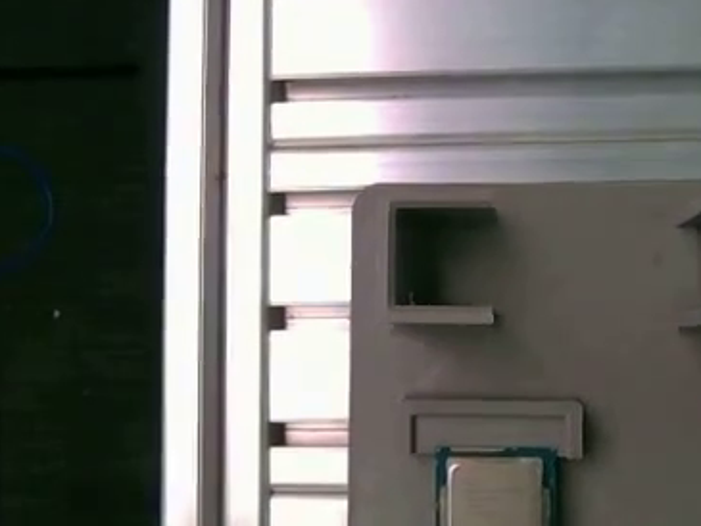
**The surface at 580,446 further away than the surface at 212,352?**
no

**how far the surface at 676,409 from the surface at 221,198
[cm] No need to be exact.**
approximately 17 cm

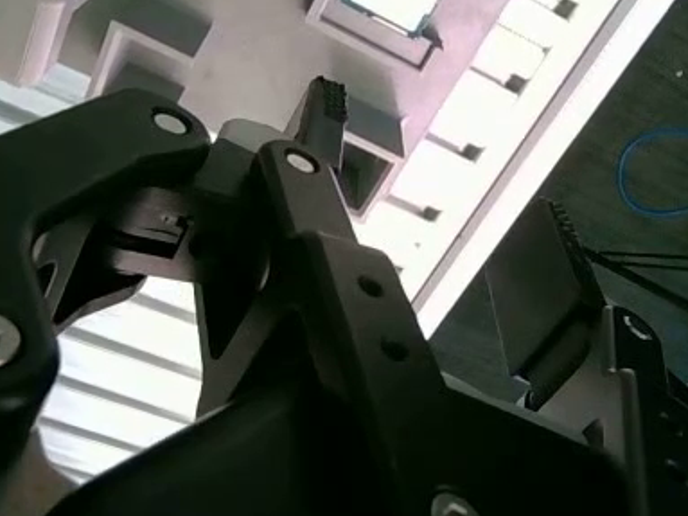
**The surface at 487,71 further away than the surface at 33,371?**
yes

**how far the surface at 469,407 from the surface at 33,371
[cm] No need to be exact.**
approximately 5 cm

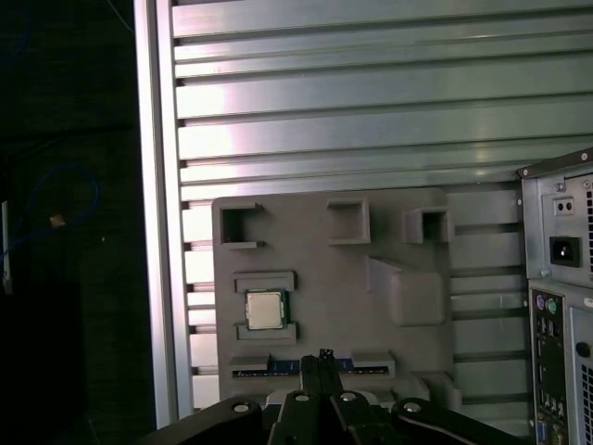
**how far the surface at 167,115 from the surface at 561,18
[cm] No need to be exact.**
approximately 38 cm

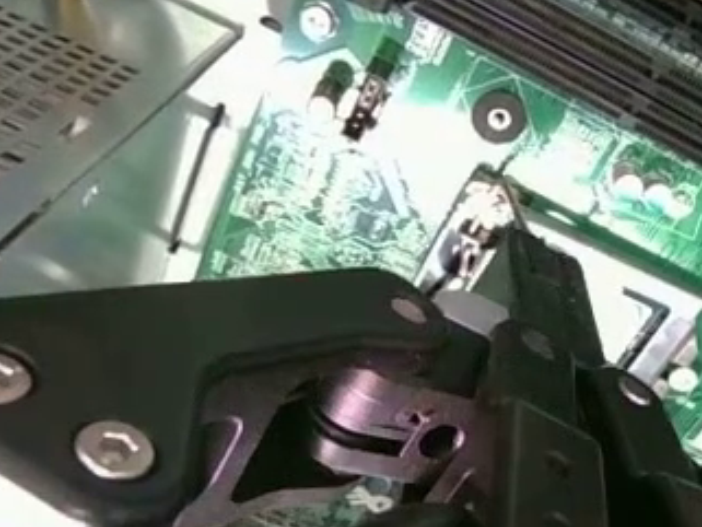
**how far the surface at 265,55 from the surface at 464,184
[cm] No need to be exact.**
approximately 5 cm

